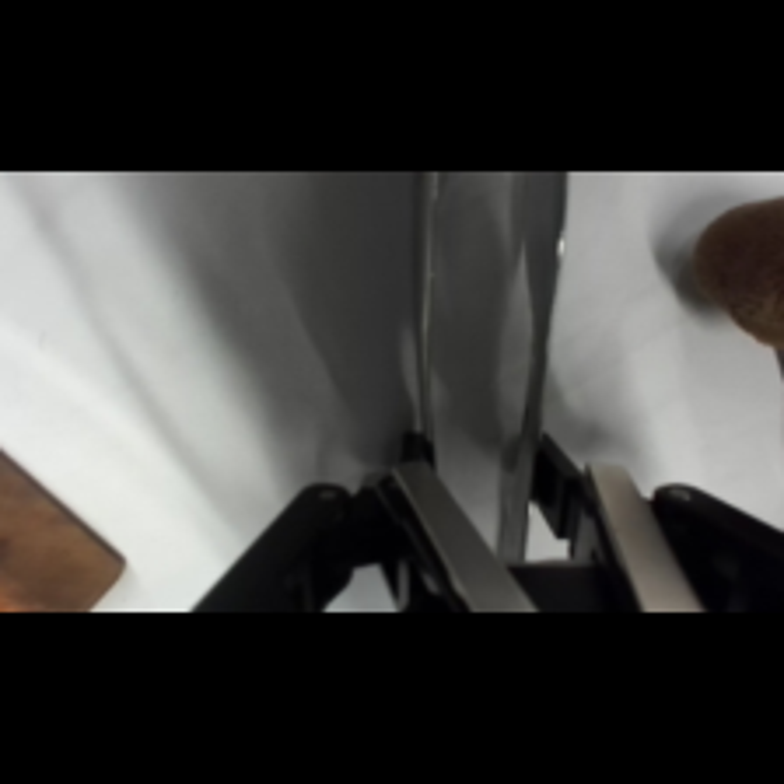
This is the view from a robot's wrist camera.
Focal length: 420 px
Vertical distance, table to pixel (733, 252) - 28 mm
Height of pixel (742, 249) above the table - 31 mm
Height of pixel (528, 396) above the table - 0 mm
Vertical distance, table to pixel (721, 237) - 23 mm
